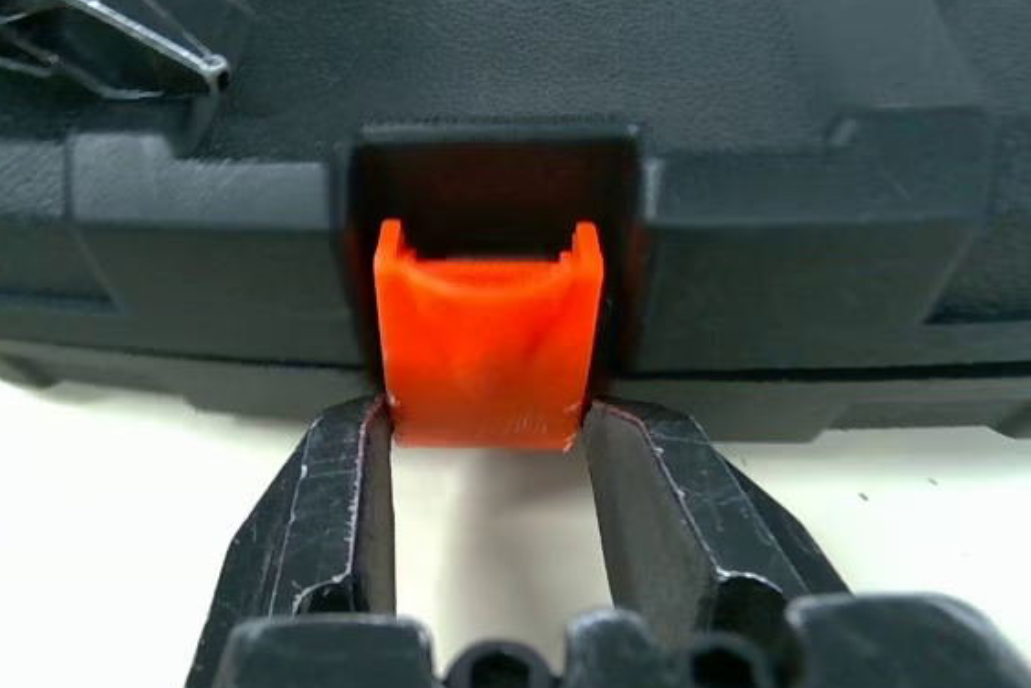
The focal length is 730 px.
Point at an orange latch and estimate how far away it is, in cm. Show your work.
Pixel: (488, 339)
Endpoints: (381, 333), (593, 337)
Size in the image = sqrt((593 - 381)**2 + (337 - 333)**2) = 212 px
Real size ~ 2.6 cm
Depth = focal length * real size / size in the image = 730 * 2.6 / 212 = 9.0 cm
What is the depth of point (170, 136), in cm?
8.4
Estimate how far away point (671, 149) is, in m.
0.078
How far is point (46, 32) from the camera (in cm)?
8.3
